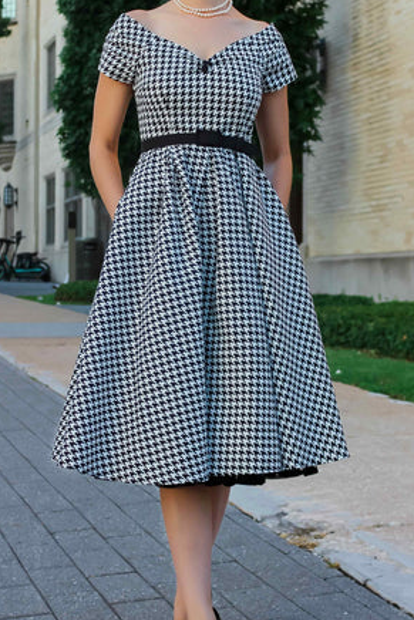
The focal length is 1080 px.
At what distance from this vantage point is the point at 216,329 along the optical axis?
2.93 m

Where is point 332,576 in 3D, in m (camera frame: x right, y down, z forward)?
(0.45, 0.96, 3.89)

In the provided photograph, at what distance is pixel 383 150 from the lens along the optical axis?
54.5 ft

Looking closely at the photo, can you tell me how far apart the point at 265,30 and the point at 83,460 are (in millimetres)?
1392

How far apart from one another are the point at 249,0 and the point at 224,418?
14282mm

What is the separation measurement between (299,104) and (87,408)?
1471cm

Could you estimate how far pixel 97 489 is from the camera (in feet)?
17.7

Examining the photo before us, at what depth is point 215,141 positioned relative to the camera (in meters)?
3.04

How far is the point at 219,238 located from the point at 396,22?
14321 millimetres

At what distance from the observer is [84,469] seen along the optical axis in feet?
9.45

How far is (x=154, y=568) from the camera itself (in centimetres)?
402

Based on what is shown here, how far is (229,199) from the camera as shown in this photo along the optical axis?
2.98 m

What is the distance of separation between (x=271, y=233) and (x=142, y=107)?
521 mm

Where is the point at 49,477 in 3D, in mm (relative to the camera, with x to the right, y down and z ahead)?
(-824, 872, 5636)

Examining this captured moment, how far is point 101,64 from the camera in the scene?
3.14m

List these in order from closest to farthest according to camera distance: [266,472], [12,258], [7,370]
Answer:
1. [266,472]
2. [7,370]
3. [12,258]

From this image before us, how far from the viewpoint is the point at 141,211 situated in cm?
300

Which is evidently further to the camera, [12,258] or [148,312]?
[12,258]

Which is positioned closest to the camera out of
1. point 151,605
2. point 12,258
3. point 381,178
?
point 151,605

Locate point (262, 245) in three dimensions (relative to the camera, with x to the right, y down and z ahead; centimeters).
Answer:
(15, -18, 300)

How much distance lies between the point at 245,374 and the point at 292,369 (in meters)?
0.17

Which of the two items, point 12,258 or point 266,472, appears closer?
point 266,472

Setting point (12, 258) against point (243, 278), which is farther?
point (12, 258)
